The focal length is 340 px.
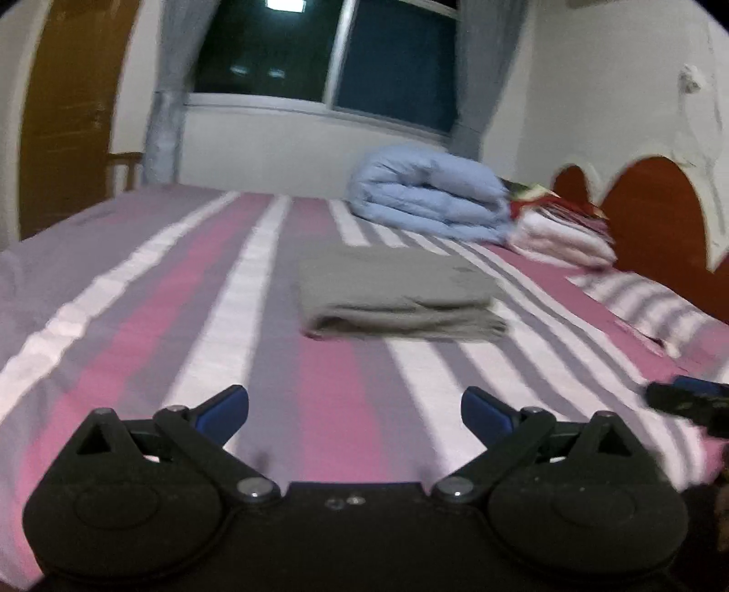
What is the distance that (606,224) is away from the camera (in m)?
1.075

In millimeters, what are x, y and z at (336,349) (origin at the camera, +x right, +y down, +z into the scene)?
(-21, 39, 336)

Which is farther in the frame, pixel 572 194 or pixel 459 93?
pixel 459 93

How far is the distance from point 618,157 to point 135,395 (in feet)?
5.629

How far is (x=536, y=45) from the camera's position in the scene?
1.447 meters

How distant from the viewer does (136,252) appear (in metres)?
0.489

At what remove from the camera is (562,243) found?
1.024 metres

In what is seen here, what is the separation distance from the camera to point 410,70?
1.570 m

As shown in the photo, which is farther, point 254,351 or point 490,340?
point 490,340

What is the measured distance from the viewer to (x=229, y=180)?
1.594 metres

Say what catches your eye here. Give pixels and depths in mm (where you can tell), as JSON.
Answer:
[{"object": "grey pants", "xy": [397, 292], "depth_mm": 394}, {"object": "striped bedspread", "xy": [182, 319], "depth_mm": 337}, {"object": "red headboard", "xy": [652, 228]}]

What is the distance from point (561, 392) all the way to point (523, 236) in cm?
82.3

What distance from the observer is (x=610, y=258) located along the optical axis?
1.063 meters

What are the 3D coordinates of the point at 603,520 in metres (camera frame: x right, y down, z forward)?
(0.044, 0.038, 0.040)

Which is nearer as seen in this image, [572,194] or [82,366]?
[82,366]

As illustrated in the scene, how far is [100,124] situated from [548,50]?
8.566 feet

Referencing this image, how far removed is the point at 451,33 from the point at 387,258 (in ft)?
6.364

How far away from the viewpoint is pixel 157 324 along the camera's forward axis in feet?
1.043
